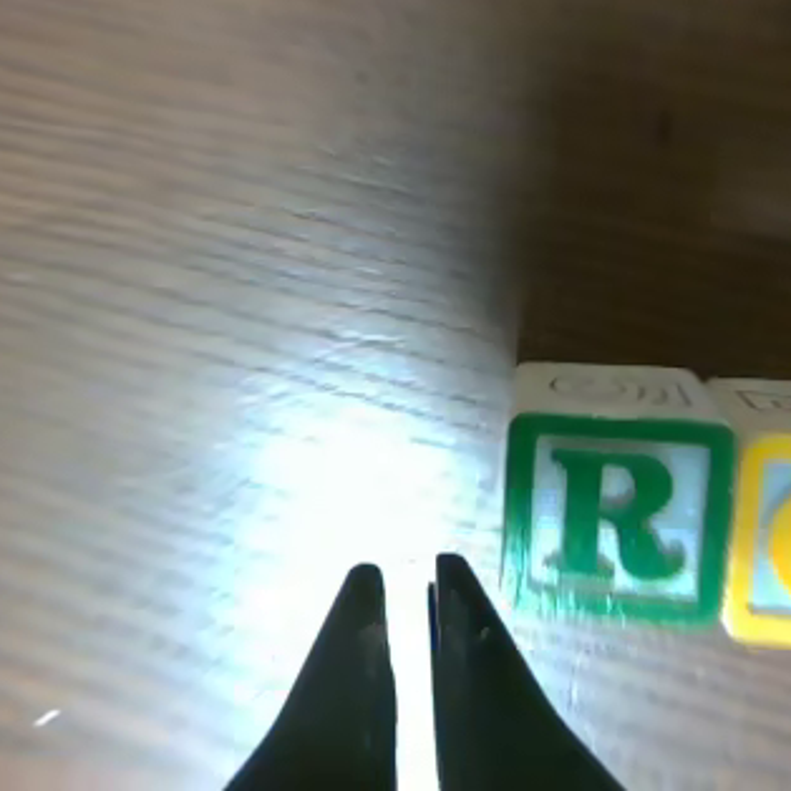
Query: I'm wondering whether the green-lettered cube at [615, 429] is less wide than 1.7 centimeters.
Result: No.
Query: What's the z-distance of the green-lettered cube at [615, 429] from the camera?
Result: Approximately 11 centimeters.
